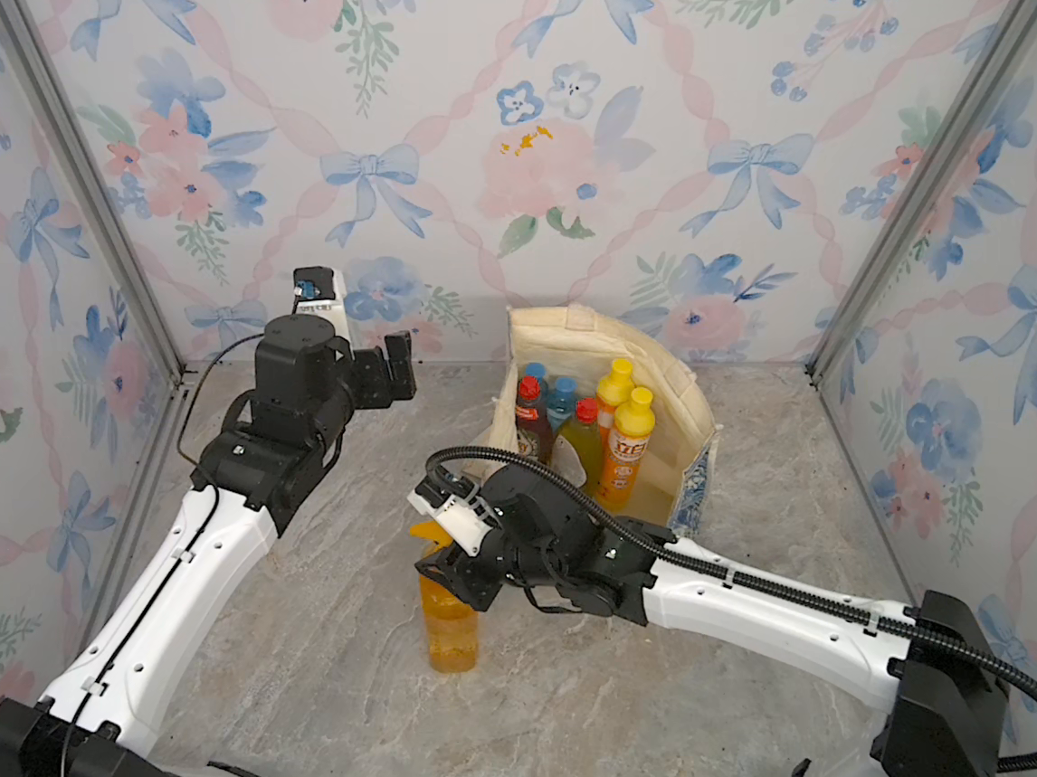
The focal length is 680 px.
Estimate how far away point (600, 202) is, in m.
1.027
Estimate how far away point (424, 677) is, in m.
0.881
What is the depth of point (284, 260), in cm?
110.4
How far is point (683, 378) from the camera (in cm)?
83.7
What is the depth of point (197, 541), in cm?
48.1
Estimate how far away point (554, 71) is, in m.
0.886
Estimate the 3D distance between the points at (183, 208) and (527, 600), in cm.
78.6
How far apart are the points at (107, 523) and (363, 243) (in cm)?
59.6
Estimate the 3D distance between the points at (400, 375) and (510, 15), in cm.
50.3
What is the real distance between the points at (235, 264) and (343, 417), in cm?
61.2
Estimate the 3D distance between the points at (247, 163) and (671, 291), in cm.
71.0
